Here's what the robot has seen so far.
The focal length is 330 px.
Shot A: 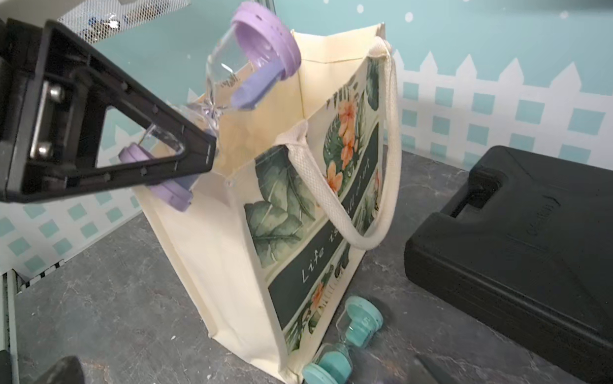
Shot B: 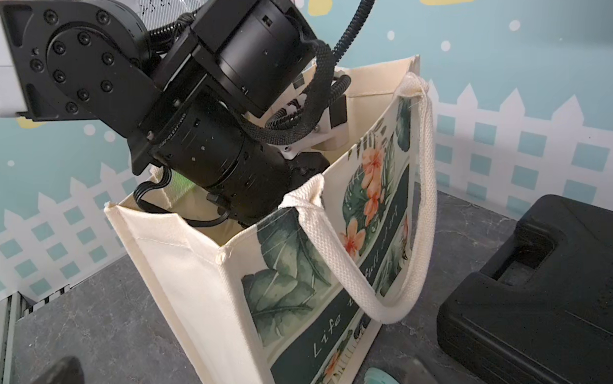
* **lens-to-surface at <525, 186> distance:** 556mm
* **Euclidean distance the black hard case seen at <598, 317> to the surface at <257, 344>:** 305mm
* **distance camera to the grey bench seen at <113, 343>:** 444mm
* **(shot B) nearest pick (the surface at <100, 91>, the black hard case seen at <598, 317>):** The surface at <100, 91>
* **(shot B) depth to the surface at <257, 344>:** 220mm
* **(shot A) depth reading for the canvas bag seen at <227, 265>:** 280mm
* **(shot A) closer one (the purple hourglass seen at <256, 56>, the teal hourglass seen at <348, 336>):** The purple hourglass
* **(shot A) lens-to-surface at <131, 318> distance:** 452mm
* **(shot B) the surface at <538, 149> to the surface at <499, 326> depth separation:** 182mm
